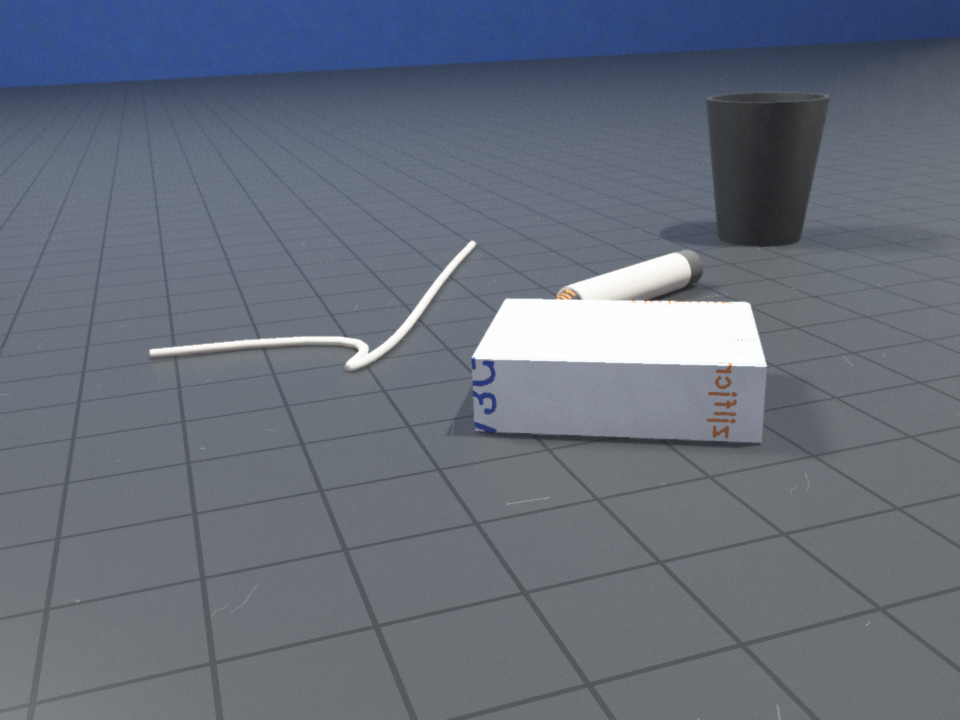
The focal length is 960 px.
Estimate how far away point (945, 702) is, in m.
0.20
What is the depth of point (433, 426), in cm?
34.0
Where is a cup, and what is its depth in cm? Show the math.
Pixel: (764, 163)
Opposite edges: (712, 169), (814, 169)
Apparent size = 814 - 712 = 102 px
Real size ~ 5.8 cm
Distance from the camera = focal length * real size / apparent size = 960 * 5.8 / 102 = 54.6 cm
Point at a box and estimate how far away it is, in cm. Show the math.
Pixel: (621, 371)
Opposite edges: (472, 362), (765, 374)
Apparent size = sqrt((765 - 472)**2 + (374 - 362)**2) = 293 px
Real size ~ 9.5 cm
Distance from the camera = focal length * real size / apparent size = 960 * 9.5 / 293 = 31.1 cm
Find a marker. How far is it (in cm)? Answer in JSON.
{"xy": [639, 280], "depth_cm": 46.2}
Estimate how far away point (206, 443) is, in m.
0.33
